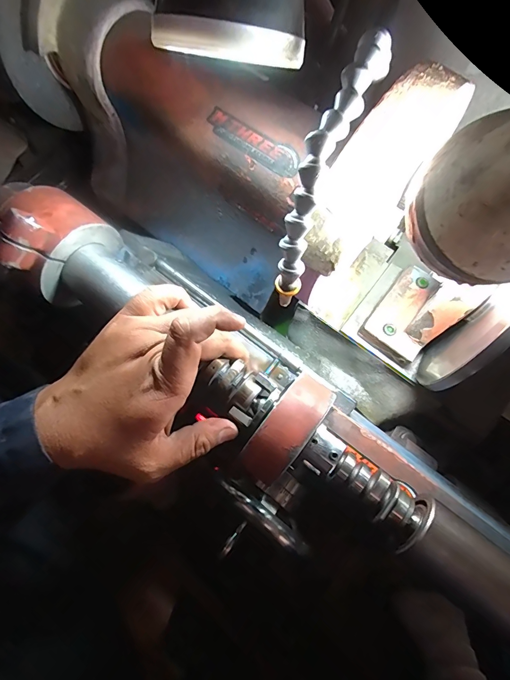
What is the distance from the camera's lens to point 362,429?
30.5cm

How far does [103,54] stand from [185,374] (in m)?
0.32

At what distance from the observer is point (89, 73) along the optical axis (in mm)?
349

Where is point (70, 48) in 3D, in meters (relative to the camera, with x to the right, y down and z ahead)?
(-0.171, -0.271, 0.340)

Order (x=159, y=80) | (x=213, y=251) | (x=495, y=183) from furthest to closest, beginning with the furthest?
(x=213, y=251) > (x=159, y=80) > (x=495, y=183)

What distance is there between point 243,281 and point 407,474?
0.910 feet

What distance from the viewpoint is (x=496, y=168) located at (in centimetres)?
14.2

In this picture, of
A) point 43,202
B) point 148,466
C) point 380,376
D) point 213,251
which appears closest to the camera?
point 148,466

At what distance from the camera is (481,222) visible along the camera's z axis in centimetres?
15.4

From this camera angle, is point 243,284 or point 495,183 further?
point 243,284

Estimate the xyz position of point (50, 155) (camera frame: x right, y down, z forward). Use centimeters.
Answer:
(-28.6, -25.9, 51.3)

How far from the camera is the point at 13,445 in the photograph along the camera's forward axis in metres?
0.23

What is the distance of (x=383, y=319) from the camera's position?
378 millimetres

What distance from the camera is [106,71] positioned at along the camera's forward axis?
1.154ft

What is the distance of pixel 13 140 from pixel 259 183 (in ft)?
1.25

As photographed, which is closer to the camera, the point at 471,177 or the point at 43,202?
the point at 471,177

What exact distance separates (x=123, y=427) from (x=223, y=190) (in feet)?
0.87

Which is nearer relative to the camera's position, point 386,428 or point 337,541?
point 386,428

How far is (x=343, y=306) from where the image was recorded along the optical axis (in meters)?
0.41

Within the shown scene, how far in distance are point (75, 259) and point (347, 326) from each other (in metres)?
0.27

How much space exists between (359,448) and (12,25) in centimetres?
48.7

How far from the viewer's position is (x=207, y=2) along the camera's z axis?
170mm

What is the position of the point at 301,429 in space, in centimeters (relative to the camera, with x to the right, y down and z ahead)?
(2.9, 5.8, 23.5)
